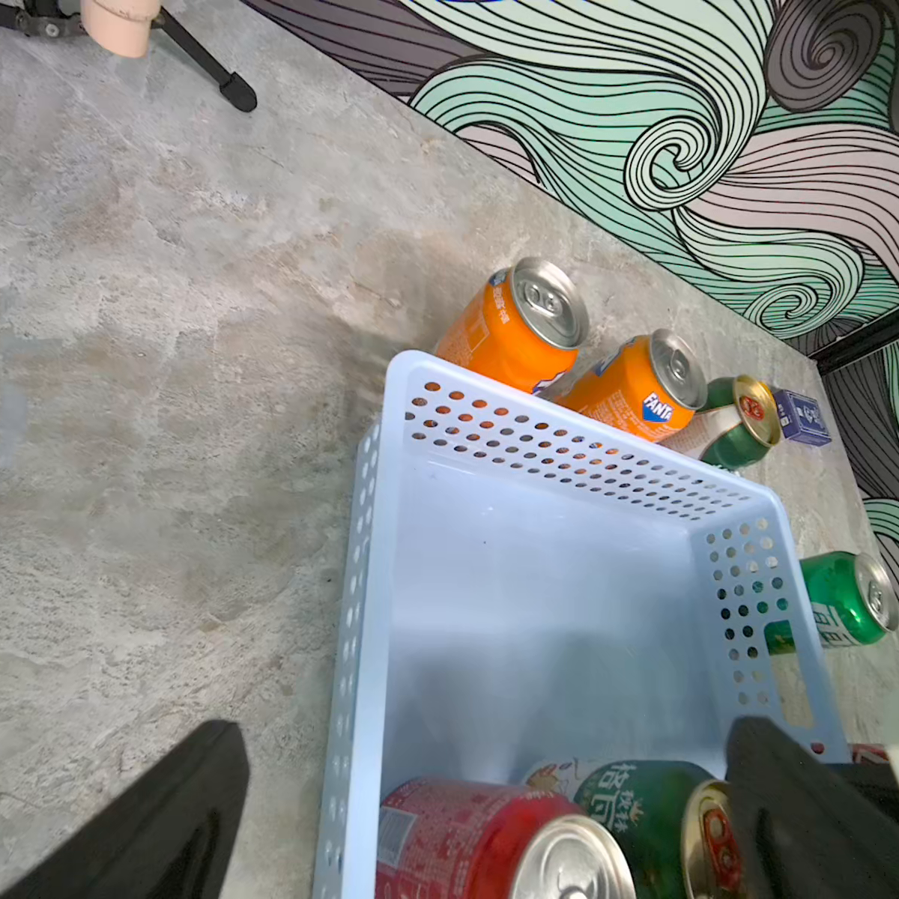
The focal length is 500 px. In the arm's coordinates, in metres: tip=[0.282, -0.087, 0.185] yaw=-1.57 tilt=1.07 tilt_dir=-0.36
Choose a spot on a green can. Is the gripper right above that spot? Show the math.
Green can: at (730, 435)
Where the gripper would land: (275, 748)
Gap right in the image ≈ 0.255 m
Gap up in the image ≈ 0.181 m
Image right, in the arm's axes = (cos(yaw), sin(yaw)) = (cos(-1.57), sin(-1.57)) = (0.001, -1.000)
Image up, in the arm's axes = (-sin(yaw), cos(yaw)) = (1.000, 0.001)
Move = gap right · image right + gap up · image up = 0.255 · (0.001, -1.000) + 0.181 · (1.000, 0.001) = (0.181, -0.255) m
Goal = tip + move = (0.282, -0.087) + (0.181, -0.255) = (0.463, -0.342) m
Distance to move = √(0.181² + (-0.255)²) = 0.313 m
Lined up (within 0.02 m)? 0.313 ≥ 0.02, so no
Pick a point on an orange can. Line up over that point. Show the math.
Orange can: at (516, 335)
Where the gripper would land: (275, 748)
Gap right in the image ≈ 0.065 m
Gap up in the image ≈ 0.176 m
Image right, in the arm's axes = (cos(yaw), sin(yaw)) = (cos(-1.57), sin(-1.57)) = (0.001, -1.000)
Image up, in the arm's axes = (-sin(yaw), cos(yaw)) = (1.000, 0.001)
Move = gap right · image right + gap up · image up = 0.065 · (0.001, -1.000) + 0.176 · (1.000, 0.001) = (0.176, -0.065) m
Goal = tip + move = (0.282, -0.087) + (0.176, -0.065) = (0.458, -0.152) m
Distance to move = √(0.176² + (-0.065)²) = 0.188 m
Lined up to begin with (within 0.02 m)? 0.188 ≥ 0.02, so no
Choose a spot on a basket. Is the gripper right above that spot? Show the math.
Basket: at (565, 566)
Where the gripper would land: (275, 748)
Gap right in the image ≈ 0.178 m
Gap up in the image ≈ 0.105 m
Image right, in the arm's axes = (cos(yaw), sin(yaw)) = (cos(-1.57), sin(-1.57)) = (0.001, -1.000)
Image up, in the arm's axes = (-sin(yaw), cos(yaw)) = (1.000, 0.001)
Move = gap right · image right + gap up · image up = 0.178 · (0.001, -1.000) + 0.105 · (1.000, 0.001) = (0.105, -0.178) m
Goal = tip + move = (0.282, -0.087) + (0.105, -0.178) = (0.387, -0.265) m
Distance to move = √(0.105² + (-0.178)²) = 0.207 m
Lined up (within 0.02 m)? 0.207 ≥ 0.02, so no
